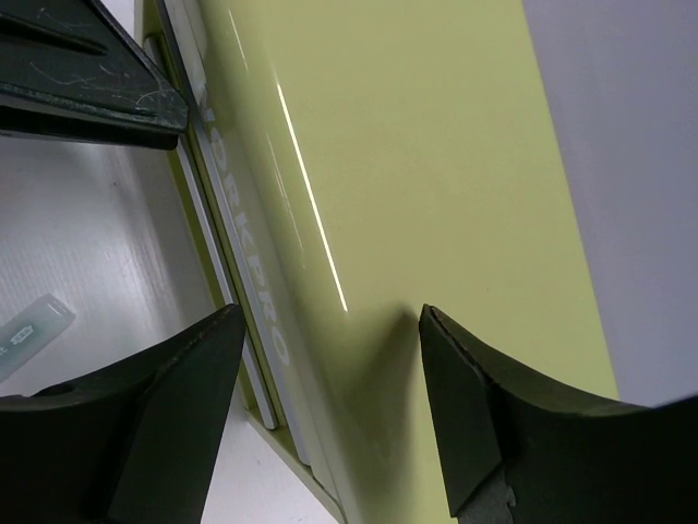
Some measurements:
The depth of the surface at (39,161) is 27.6 cm.
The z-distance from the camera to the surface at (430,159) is 16.3 cm.
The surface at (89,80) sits 14.7 cm from the camera.
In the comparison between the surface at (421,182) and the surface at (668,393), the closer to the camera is the surface at (421,182).
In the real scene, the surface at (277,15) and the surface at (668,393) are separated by 48.3 cm, point to point.
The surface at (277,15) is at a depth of 13.9 cm.
